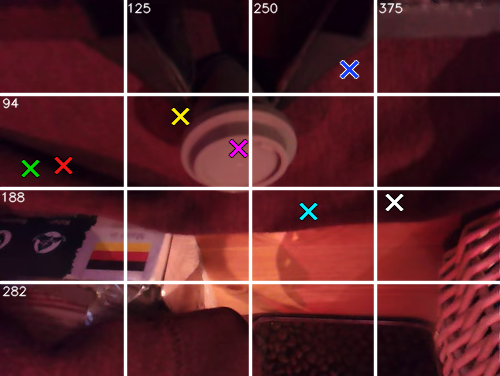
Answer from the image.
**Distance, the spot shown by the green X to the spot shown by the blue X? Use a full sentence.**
Measured in 3D, the distance from the spot shown by the green X to the spot shown by the blue X is 5.6 inches.

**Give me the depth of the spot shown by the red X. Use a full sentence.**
The spot shown by the red X is at a depth of 6.5 inches.

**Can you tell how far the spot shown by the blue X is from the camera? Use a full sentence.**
The spot shown by the blue X appears at a camera distance of 4.8 inches.

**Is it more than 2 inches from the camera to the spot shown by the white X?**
yes

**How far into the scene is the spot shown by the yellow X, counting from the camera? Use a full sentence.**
Relative to the camera, the spot shown by the yellow X sits at a depth of 5.7 inches.

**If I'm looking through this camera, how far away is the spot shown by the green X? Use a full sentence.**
From where the picture was taken, the spot shown by the green X is about 6.2 inches away.

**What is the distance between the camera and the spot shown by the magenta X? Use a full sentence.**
The spot shown by the magenta X lies at roughly 3.6 inches from the camera.

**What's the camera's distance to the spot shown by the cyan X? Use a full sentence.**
The camera depth at the spot shown by the cyan X is 6.5 inches.

